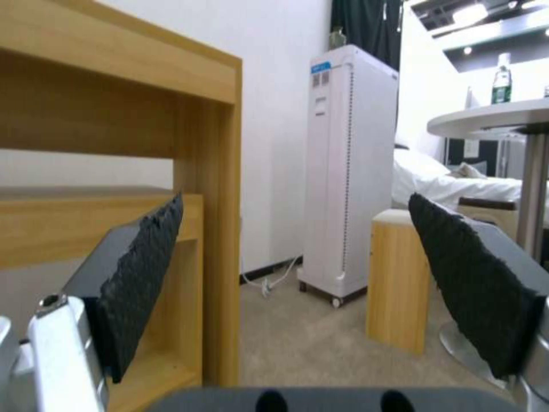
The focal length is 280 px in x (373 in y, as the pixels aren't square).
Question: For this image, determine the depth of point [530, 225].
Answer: Its depth is about 1090 millimetres.

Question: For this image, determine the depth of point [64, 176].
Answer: Its depth is about 1082 millimetres.

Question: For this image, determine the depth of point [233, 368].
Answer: Its depth is about 894 millimetres.

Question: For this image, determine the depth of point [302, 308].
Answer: Its depth is about 1532 millimetres.

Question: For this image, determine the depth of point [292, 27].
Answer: Its depth is about 1966 millimetres.

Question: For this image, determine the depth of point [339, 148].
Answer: Its depth is about 1463 millimetres.

